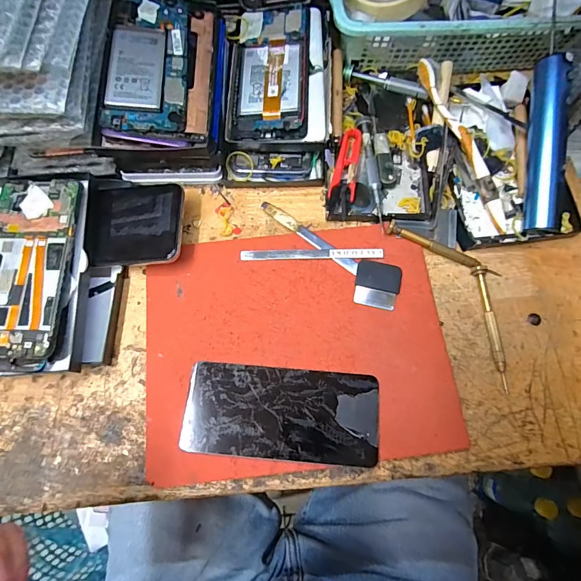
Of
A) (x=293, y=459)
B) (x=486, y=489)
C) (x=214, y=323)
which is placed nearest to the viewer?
(x=293, y=459)

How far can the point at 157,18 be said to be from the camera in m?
0.350

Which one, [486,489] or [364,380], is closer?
[364,380]

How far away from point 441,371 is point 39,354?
323 millimetres

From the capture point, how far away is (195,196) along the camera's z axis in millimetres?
377

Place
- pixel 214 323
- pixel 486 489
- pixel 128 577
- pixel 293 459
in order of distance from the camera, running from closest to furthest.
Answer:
pixel 293 459
pixel 214 323
pixel 128 577
pixel 486 489

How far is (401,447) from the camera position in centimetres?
30.4

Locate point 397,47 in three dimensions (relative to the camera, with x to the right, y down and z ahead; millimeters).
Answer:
(104, -236, 373)

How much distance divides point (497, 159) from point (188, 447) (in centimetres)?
38.9

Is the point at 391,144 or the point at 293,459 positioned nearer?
the point at 293,459

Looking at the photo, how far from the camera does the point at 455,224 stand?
36.0 centimetres

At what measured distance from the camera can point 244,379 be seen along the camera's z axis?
31.7 cm

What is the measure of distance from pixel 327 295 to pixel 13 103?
28.1 cm

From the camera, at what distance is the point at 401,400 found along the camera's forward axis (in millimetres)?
312

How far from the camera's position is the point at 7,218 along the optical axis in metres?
0.329

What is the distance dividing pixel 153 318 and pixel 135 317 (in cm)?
2.0

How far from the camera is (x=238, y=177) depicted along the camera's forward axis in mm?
380

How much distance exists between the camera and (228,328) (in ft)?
1.090

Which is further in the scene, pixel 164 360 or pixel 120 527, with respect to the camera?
pixel 120 527

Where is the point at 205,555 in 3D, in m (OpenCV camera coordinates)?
(-0.086, 0.267, 0.383)

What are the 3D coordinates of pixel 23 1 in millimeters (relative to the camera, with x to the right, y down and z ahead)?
(-182, -197, 260)

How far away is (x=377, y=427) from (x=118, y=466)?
0.208 meters

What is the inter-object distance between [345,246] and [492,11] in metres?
0.307
